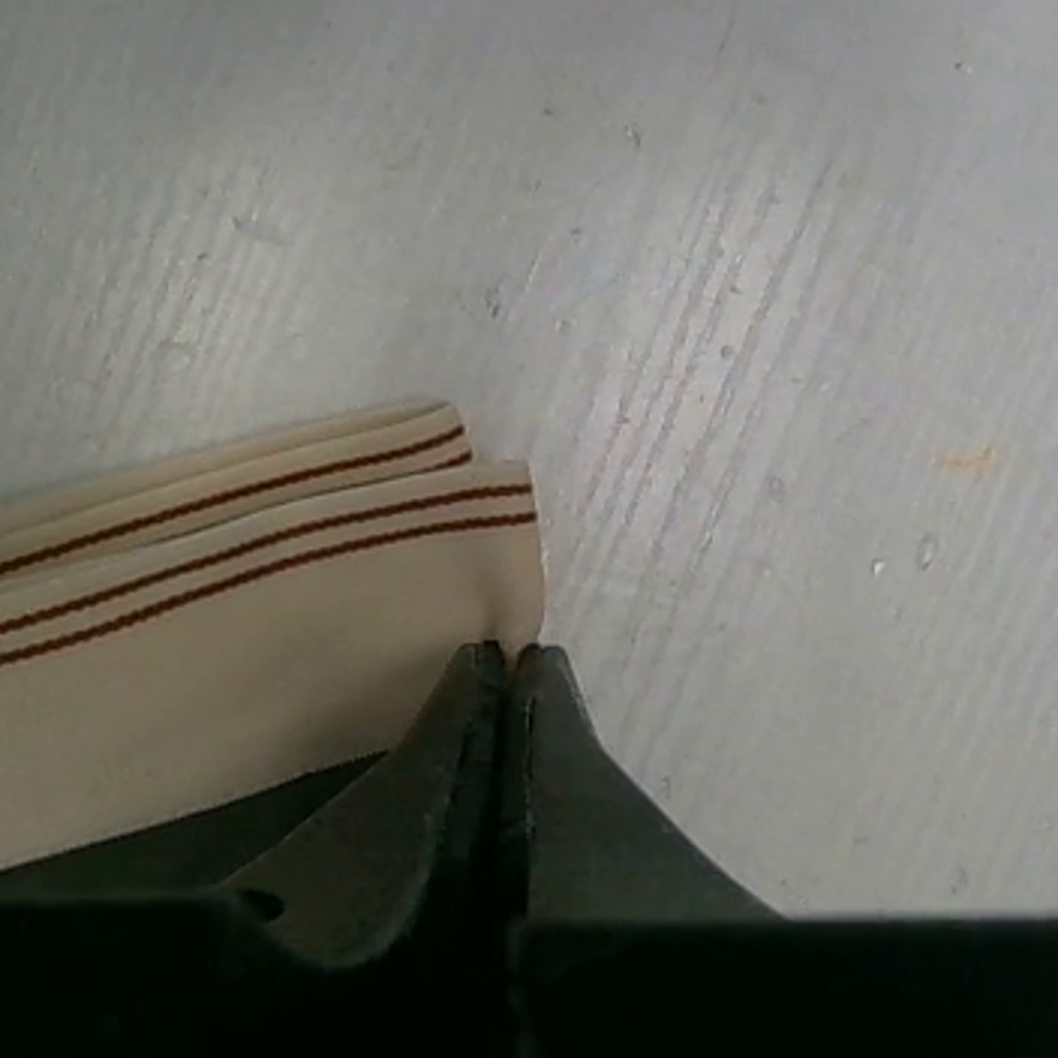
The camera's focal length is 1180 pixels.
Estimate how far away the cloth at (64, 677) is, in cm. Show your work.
Real size ≈ 4.2 cm
Opposite edges: (24, 504), (102, 838)
Size in pixels = sqrt((102 - 24)^2 + (838 - 504)^2) = 343 px
Distance = focal length * real size / size in pixels = 1180 * 4.2 / 343 = 14.4 cm
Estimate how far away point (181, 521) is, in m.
0.145
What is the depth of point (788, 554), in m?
0.167
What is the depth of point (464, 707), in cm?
11.8
